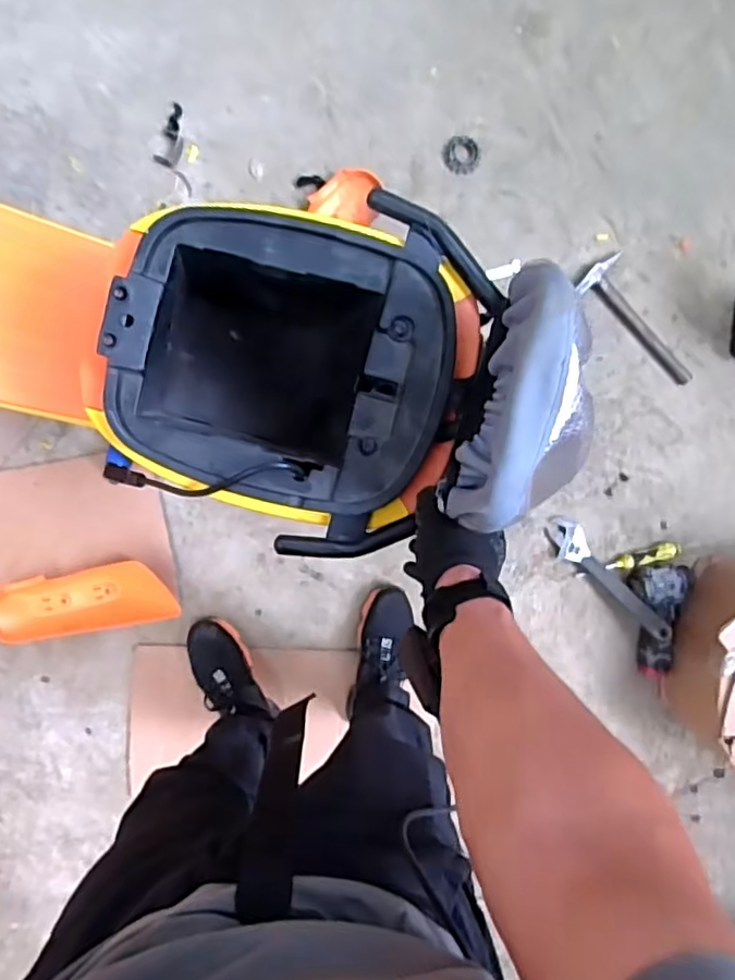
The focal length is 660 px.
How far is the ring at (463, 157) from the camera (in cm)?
117.8
